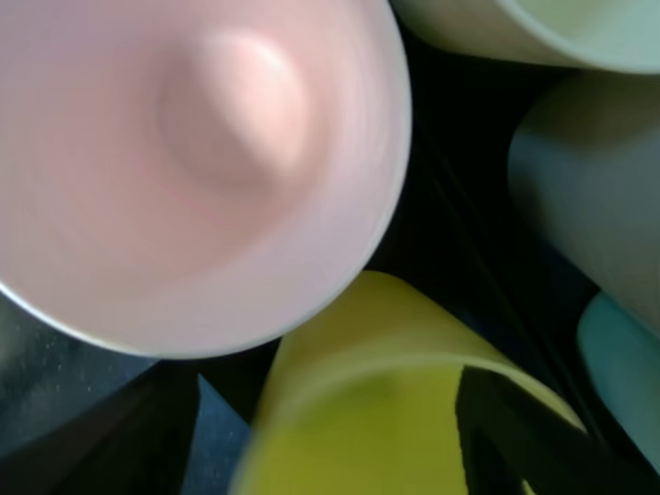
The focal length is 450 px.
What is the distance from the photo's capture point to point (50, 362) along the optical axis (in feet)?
0.523

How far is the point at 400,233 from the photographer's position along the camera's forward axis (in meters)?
0.154

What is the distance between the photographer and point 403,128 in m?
0.074

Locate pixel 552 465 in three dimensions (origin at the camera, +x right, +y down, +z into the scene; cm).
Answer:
(3.1, 3.1, 6.4)

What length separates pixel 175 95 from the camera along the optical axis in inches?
4.90

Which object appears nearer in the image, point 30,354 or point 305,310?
point 305,310

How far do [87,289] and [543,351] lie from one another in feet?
0.516

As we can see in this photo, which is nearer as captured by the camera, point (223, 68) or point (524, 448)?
point (524, 448)

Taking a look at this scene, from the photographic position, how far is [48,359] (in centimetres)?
15.9

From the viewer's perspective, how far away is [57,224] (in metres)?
0.083

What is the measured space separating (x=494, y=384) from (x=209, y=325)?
0.174 ft

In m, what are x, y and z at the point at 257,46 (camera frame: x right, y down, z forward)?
(-0.020, -0.057, 0.124)

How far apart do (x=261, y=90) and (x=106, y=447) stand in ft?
0.330

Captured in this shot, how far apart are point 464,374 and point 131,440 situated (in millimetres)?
63

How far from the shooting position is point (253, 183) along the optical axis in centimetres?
13.3

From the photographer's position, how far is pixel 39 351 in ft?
0.518

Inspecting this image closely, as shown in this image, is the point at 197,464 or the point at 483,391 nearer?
the point at 483,391
